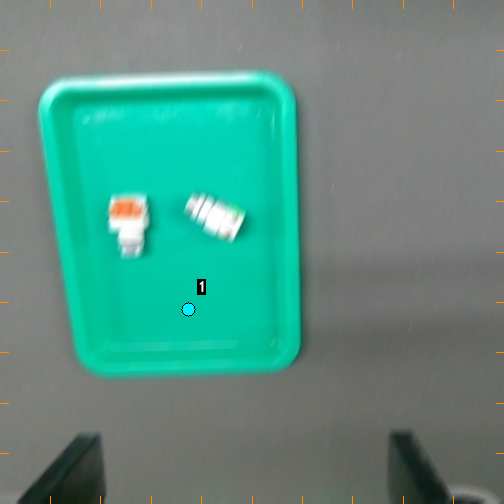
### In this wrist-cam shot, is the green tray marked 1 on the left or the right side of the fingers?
left

